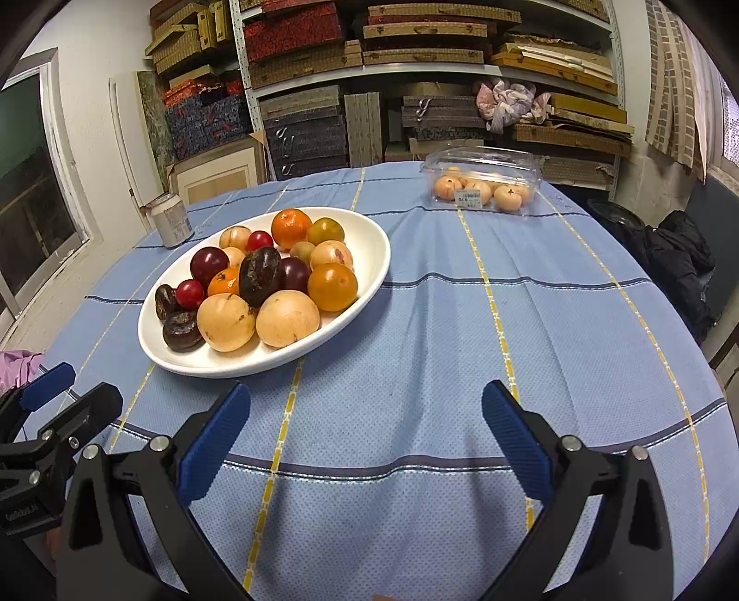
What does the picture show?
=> A gripper's two jaws reach over a cloth-covered table holding a white bowl of assorted fruit, a can and a clear plastic container, with shelves of boxes behind.
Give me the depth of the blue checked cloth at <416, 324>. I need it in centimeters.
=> 21.8
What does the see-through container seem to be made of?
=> Clear plastic
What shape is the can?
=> Cylindrical
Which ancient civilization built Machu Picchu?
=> The Inca
